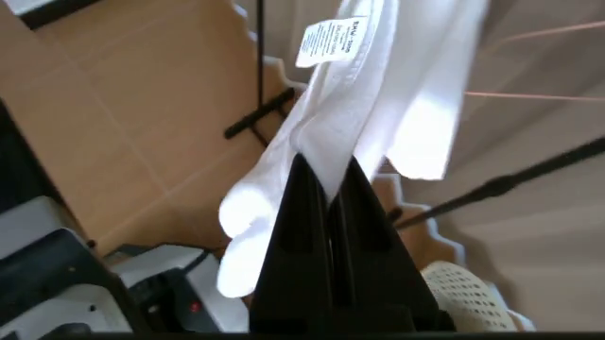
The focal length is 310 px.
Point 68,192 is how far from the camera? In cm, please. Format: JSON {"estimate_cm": 125.9}
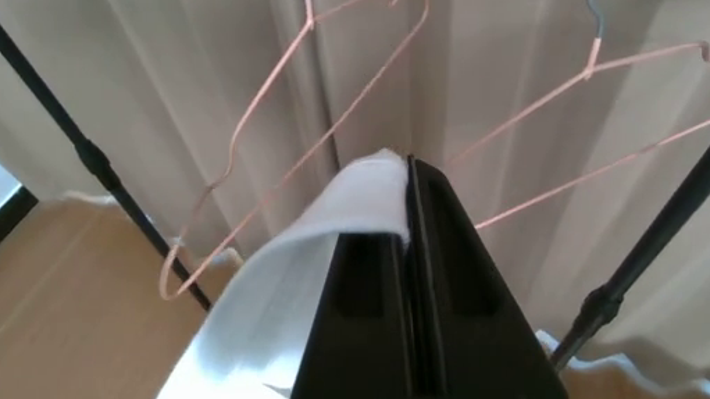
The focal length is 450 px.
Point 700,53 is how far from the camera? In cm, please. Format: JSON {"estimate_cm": 50.8}
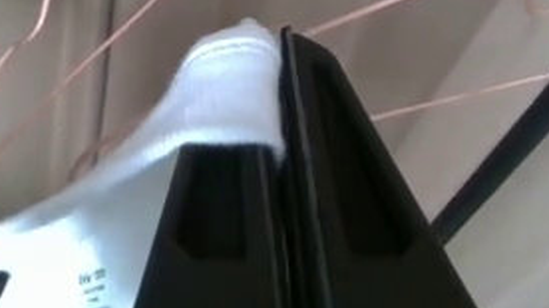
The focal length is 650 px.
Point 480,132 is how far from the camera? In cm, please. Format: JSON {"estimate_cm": 81.5}
